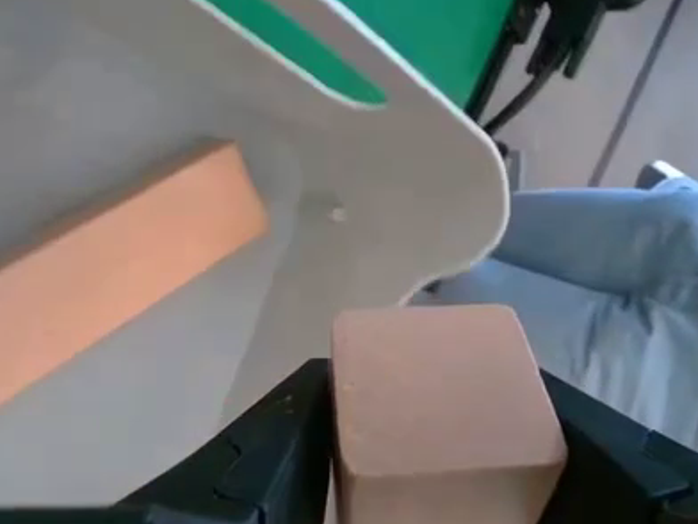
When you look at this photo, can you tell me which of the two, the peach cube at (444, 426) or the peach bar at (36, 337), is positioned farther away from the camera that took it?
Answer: The peach bar.
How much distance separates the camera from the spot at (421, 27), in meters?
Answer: 0.223 m.
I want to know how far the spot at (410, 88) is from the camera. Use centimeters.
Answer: 12.1 cm.
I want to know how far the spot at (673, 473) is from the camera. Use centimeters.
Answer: 6.1 cm.
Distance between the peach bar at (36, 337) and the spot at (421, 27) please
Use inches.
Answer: 6.7 in.
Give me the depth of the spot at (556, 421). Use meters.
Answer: 0.076 m.
